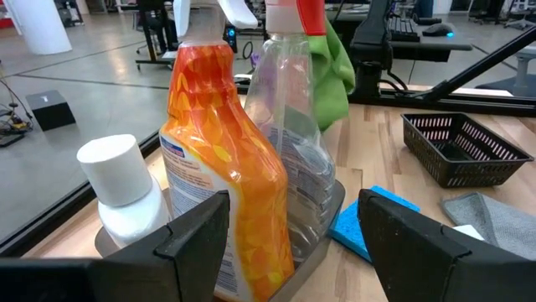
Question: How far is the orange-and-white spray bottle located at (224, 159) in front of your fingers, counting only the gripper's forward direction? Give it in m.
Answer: Roughly 0.074 m.

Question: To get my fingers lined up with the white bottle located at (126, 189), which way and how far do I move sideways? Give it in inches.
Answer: 3.2 in left.

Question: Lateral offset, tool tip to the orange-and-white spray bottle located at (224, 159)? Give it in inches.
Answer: 1.6 in left.

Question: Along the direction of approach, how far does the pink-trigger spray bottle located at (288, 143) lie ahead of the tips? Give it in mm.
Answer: Roughly 116 mm.

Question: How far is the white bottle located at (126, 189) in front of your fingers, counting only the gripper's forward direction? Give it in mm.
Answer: Roughly 22 mm.

